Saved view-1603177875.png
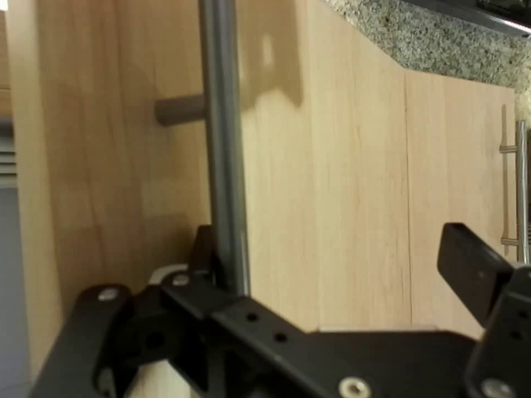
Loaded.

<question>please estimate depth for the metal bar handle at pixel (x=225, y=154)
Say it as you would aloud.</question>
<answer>thirteen centimetres</answer>
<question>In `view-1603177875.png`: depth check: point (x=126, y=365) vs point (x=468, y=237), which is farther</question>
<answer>point (x=468, y=237)</answer>
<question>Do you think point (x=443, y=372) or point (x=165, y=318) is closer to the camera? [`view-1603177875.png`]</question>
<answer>point (x=443, y=372)</answer>
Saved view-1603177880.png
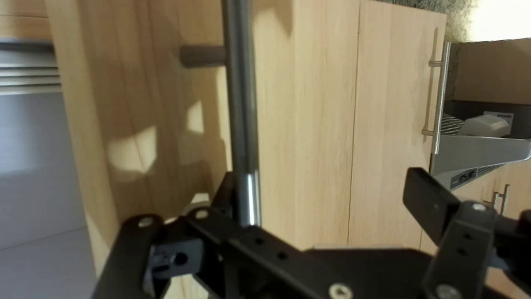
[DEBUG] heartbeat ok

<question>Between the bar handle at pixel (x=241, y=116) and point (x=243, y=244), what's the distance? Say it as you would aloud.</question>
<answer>six centimetres</answer>
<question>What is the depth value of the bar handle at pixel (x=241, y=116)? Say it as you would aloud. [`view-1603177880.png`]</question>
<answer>thirteen centimetres</answer>
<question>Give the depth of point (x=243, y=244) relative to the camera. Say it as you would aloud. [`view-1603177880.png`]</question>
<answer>nine centimetres</answer>
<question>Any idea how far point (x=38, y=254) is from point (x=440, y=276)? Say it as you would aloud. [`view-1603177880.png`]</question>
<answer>fifty-five centimetres</answer>
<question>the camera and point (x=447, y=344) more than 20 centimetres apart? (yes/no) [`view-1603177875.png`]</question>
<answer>no</answer>
